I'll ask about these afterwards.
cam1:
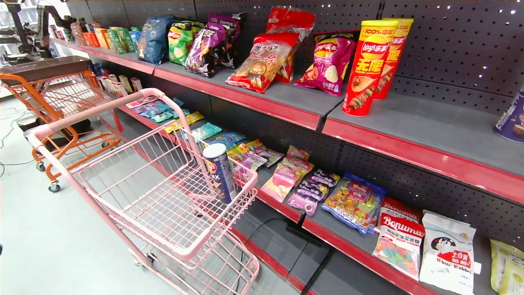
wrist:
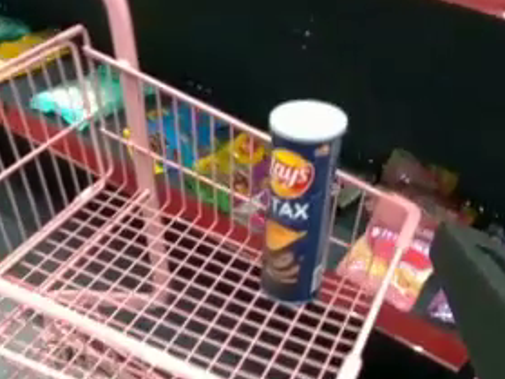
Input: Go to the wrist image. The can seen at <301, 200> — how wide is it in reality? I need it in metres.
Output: about 0.057 m
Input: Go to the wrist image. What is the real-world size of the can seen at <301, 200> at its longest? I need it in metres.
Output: about 0.212 m
